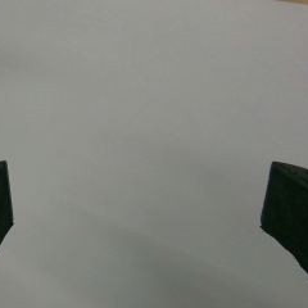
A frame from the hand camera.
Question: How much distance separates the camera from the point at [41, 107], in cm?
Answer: Somewhere near 21.4 cm.

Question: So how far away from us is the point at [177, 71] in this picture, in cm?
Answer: That's 25.7 cm.

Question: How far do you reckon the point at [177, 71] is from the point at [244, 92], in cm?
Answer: They're about 5.9 cm apart.

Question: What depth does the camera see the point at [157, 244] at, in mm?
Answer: Its depth is about 151 mm.

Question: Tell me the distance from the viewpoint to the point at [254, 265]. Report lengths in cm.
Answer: Around 15.0 cm.

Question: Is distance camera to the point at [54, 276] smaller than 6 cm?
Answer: Nope.

